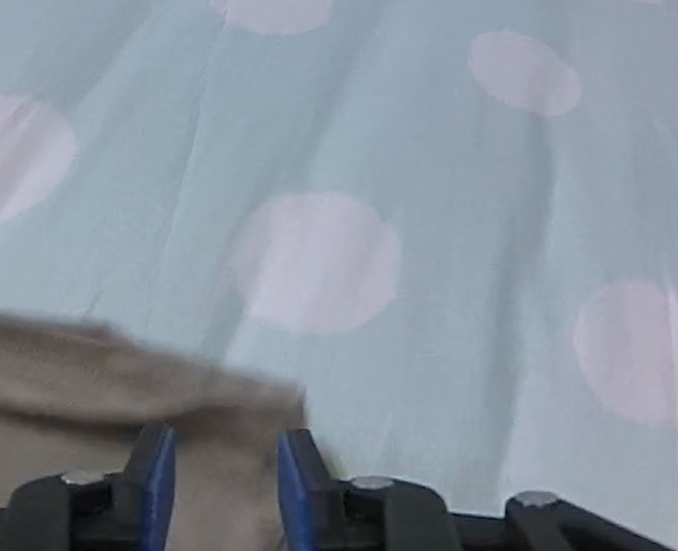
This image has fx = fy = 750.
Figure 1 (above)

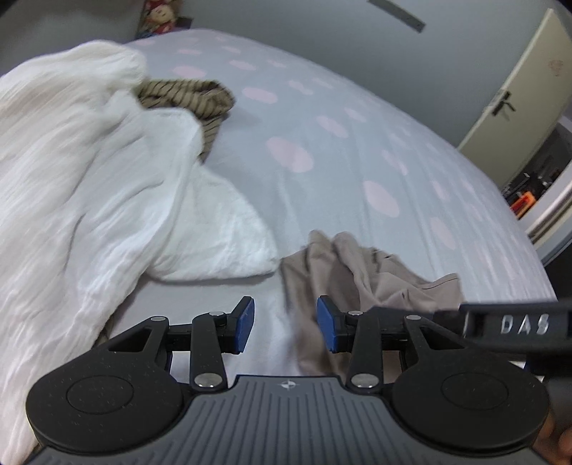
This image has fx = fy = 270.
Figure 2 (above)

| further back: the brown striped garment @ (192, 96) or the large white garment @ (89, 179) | the brown striped garment |
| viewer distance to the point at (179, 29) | 50 inches |
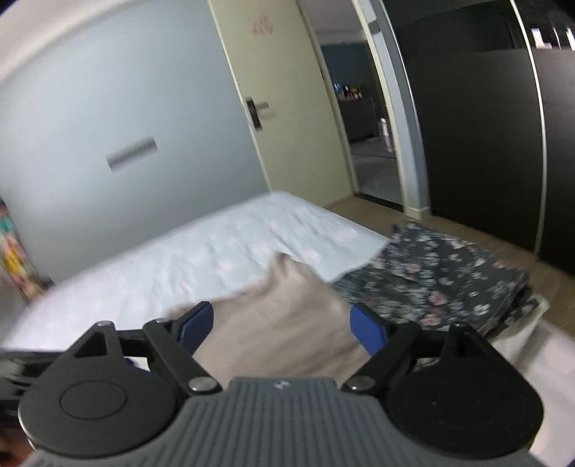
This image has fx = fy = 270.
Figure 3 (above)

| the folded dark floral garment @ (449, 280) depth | 13 inches |
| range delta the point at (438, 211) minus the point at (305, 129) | -16 inches |
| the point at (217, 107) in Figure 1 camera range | 13 inches |
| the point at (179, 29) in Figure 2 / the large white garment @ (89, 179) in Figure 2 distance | 74 inches |
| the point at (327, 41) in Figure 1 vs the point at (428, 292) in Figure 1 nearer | the point at (428, 292) in Figure 1 |
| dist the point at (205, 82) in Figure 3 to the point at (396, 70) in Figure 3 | 51 inches |
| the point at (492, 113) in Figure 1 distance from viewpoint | 14 inches |
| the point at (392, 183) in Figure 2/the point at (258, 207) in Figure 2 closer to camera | the point at (258, 207) in Figure 2 |
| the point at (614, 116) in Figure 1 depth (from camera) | 15 inches |
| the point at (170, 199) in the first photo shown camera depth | 11 inches |
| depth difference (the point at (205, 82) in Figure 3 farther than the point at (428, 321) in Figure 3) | 53 inches |
